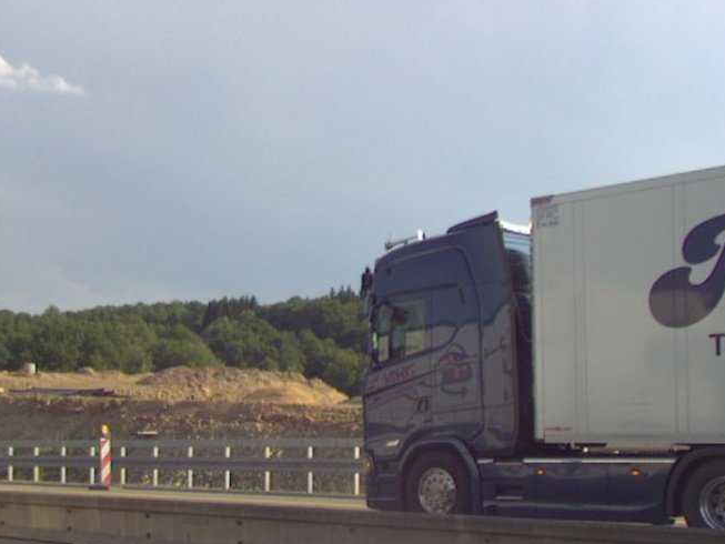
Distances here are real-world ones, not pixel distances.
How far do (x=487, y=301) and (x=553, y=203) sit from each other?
143 cm

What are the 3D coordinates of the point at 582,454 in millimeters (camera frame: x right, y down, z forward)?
(2551, 2083, 13010)

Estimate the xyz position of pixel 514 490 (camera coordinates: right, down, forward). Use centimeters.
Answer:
(185, 259, 1356)

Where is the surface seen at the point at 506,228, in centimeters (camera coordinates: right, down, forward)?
(176, -50, 1405)

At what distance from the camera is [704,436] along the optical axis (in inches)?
476

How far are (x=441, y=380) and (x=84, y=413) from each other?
31252mm

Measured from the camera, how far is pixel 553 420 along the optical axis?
13.2m

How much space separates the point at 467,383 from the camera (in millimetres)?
14104

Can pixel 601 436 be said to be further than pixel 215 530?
Yes

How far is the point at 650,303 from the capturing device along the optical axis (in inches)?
496

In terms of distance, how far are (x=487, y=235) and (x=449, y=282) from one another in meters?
0.76

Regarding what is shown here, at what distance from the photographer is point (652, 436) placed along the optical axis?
40.8ft

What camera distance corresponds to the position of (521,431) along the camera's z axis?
44.3ft

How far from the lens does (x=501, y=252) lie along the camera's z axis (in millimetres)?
14041

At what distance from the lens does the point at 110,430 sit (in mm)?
40286

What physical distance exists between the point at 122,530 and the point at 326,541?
3147mm

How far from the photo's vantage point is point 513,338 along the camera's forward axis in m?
13.8

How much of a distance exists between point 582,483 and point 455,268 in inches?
124

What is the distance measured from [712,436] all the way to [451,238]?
4.36 m
